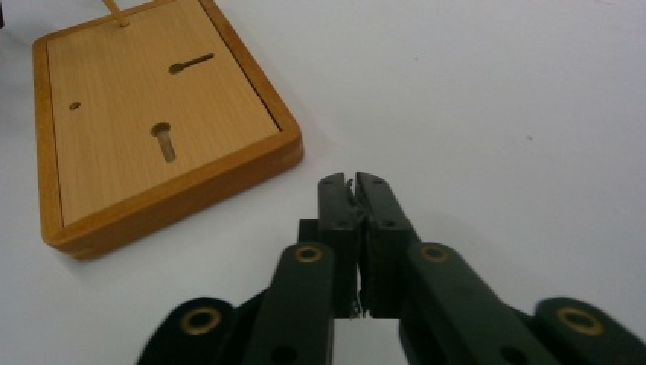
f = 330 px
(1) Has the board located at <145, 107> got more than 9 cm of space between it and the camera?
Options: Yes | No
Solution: Yes
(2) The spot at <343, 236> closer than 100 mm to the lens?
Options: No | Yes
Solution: Yes
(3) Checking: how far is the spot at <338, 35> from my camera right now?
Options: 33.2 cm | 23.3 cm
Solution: 23.3 cm
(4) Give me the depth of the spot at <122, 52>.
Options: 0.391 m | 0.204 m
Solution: 0.204 m
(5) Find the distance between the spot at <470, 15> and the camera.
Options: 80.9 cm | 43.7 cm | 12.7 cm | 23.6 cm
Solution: 23.6 cm
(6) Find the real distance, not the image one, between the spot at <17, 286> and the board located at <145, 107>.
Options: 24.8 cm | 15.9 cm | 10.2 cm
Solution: 10.2 cm
